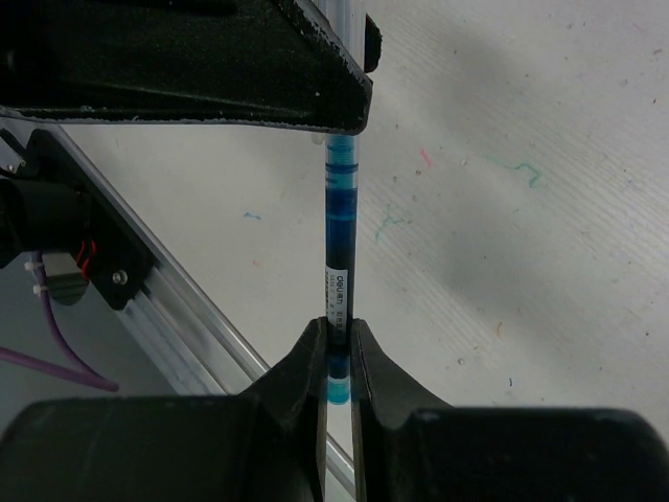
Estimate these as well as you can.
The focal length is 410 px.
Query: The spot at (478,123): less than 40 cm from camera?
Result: yes
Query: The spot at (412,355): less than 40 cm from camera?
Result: yes
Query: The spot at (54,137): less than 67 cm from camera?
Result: yes
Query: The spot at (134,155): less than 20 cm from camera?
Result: no
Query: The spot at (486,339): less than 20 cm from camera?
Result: no
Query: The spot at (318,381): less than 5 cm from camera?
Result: no
